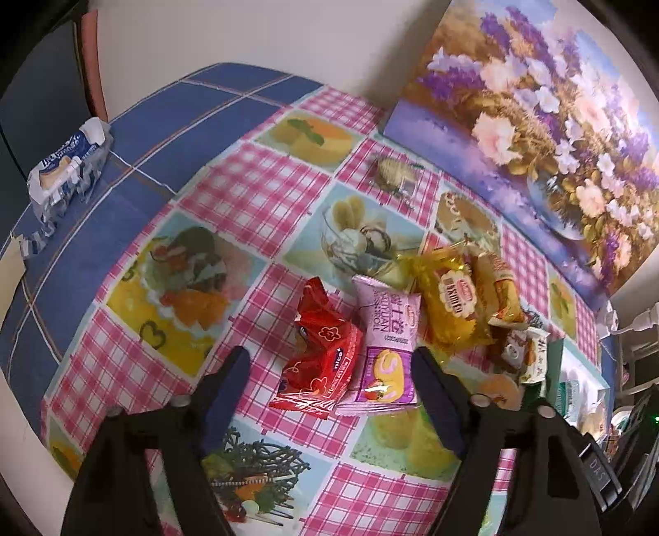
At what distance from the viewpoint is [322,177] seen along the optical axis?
0.269 metres

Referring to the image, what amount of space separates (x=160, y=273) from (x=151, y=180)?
12.9 centimetres

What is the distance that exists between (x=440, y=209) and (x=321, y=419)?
277mm

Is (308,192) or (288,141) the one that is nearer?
(308,192)

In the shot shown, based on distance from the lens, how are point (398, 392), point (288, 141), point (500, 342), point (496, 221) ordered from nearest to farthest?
point (398, 392) → point (500, 342) → point (288, 141) → point (496, 221)

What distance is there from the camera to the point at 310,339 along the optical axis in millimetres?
145

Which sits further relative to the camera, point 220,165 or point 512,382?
point 220,165

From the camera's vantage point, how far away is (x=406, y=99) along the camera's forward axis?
28.3 cm

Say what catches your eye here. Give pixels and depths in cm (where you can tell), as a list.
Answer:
- flower painting (535, 110)
- red snack packet (320, 366): 13.2 cm
- small clear-wrapped snack (392, 175)
- pink Swiss-roll packet (384, 353): 16.5 cm
- orange-yellow packet (500, 293): 20.0 cm
- blue-and-white tissue pack (67, 162)

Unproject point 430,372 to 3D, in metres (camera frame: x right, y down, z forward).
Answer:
(0.040, 0.035, 0.089)

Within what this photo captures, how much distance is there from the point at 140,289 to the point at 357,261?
202 mm

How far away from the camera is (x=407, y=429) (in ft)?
0.594

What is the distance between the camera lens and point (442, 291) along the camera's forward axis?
198mm

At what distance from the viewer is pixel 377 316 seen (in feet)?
0.584

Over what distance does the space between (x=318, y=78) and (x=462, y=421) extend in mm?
558

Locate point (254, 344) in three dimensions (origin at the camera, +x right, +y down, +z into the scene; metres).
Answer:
(-0.057, 0.047, 0.185)

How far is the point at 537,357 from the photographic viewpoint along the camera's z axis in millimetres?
217

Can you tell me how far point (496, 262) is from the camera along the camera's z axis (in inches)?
8.54
